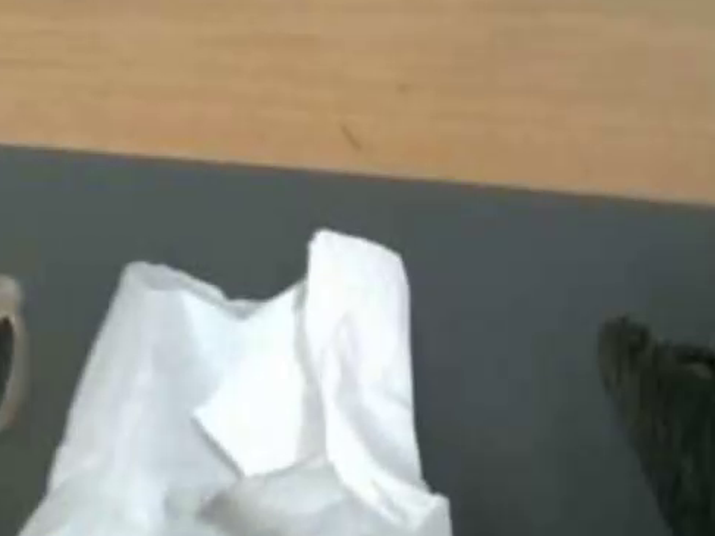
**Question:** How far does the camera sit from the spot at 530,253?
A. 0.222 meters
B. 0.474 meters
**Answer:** A

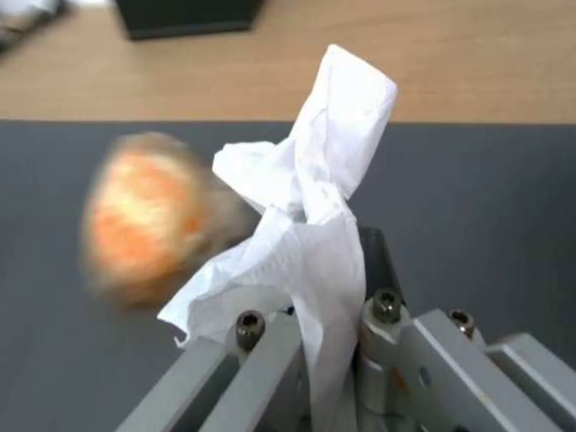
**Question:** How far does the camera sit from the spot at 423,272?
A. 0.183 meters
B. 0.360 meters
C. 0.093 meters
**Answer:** A

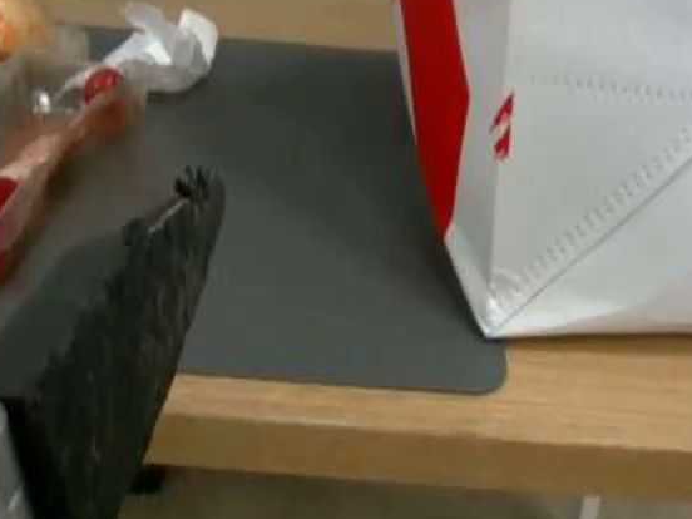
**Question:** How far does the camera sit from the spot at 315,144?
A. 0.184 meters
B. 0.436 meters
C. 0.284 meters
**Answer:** B

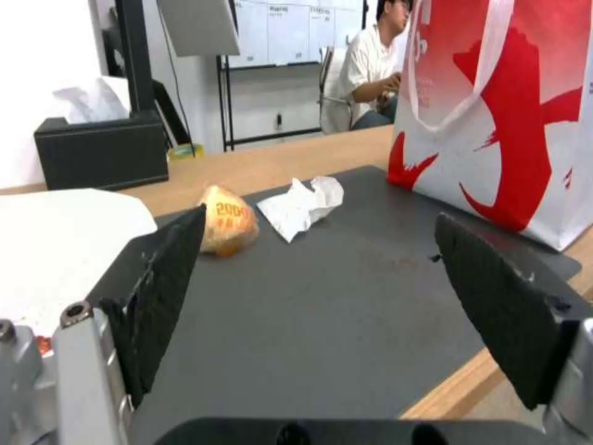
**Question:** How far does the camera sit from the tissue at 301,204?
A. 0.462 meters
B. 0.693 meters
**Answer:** A

